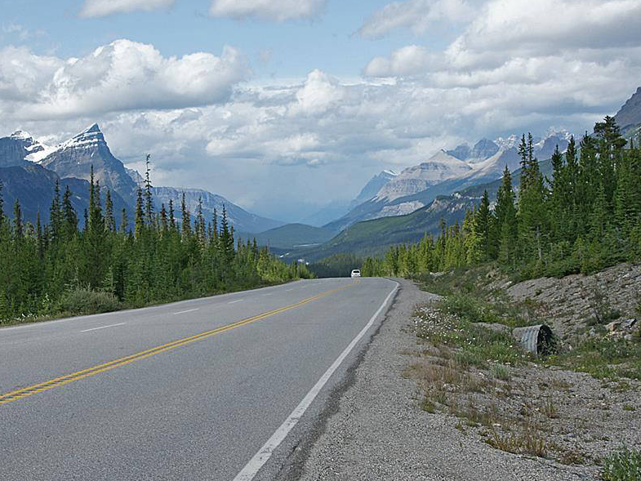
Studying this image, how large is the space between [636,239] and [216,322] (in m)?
19.9

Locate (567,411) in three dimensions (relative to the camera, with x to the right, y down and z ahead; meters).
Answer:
(4.09, 2.83, 9.98)

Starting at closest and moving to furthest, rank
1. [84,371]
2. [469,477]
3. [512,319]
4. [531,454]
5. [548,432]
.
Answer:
[469,477] < [531,454] < [548,432] < [84,371] < [512,319]

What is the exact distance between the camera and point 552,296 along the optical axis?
32.2 metres

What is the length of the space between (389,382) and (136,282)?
40.7 meters

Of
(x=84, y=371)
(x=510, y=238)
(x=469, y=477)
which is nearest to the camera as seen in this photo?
(x=469, y=477)

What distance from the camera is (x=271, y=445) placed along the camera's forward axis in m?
6.38

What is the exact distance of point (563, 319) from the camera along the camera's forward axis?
25.1m

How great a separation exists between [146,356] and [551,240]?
142 feet

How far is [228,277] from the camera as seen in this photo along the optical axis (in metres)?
69.2

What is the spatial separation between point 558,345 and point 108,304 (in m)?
18.9

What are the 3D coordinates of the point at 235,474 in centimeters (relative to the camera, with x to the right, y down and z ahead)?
(-76, 209, 546)

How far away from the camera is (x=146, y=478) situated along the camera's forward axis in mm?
5317

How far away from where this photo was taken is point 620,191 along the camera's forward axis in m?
41.0

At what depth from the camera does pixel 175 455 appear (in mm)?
5993

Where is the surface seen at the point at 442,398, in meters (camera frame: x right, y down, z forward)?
(1.84, 2.38, 9.12)

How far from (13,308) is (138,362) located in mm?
48516

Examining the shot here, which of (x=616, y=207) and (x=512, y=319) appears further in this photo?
(x=616, y=207)

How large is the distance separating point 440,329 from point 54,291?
1974 inches

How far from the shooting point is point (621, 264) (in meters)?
31.4

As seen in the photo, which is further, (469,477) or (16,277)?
(16,277)

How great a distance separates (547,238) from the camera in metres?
49.5

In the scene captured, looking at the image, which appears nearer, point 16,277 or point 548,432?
point 548,432
